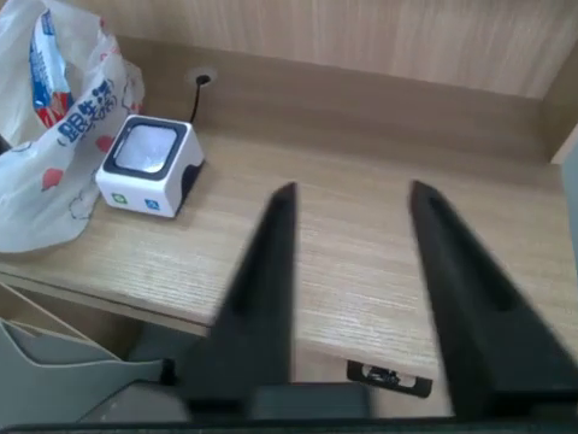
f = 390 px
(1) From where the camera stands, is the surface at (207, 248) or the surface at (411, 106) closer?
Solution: the surface at (207, 248)
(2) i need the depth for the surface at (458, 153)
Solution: about 562 millimeters
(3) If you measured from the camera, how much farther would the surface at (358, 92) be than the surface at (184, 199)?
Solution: about 122 millimeters
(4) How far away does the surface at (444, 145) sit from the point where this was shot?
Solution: about 573 millimeters
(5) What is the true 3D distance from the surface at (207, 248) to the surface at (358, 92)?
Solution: about 365 millimeters
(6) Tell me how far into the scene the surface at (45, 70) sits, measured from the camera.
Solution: about 473 millimeters
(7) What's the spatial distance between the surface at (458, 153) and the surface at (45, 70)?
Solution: about 541 millimeters
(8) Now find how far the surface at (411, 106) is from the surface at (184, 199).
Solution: about 382 millimeters
